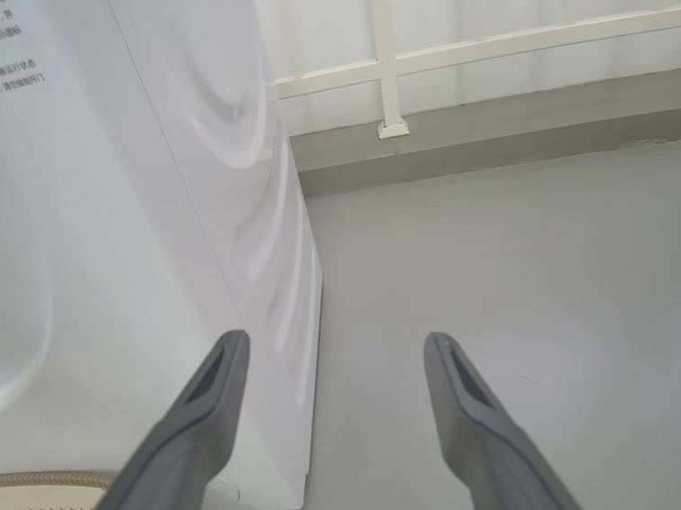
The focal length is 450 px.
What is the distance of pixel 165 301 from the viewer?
0.966 ft

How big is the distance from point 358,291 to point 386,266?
83 mm

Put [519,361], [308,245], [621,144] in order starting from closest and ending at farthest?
[519,361] → [308,245] → [621,144]

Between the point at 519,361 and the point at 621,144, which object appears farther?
the point at 621,144

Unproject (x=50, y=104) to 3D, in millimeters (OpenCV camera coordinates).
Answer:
(-144, -74, 223)

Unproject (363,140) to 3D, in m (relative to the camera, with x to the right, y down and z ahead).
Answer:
(0.053, -0.278, 1.138)

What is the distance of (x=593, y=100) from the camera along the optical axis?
1.096 meters

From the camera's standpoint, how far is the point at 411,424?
0.557 m

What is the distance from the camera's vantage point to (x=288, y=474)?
448 mm

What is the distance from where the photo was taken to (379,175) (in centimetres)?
108.3

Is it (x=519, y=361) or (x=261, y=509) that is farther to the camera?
(x=519, y=361)

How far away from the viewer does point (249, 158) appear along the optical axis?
45.3 centimetres

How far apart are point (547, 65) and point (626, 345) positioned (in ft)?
2.641

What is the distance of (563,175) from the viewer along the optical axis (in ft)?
3.252

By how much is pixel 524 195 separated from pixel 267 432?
76.7cm

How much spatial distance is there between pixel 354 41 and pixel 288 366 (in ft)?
2.718

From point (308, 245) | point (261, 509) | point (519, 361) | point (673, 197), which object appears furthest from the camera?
point (673, 197)

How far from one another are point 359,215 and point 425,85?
0.391 m

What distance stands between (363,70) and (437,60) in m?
0.164

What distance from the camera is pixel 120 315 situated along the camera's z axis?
11.87 inches

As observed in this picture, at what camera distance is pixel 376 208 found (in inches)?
41.22

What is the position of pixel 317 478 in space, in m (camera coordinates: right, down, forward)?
(-0.030, 0.276, 0.519)

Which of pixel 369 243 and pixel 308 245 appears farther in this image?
pixel 369 243
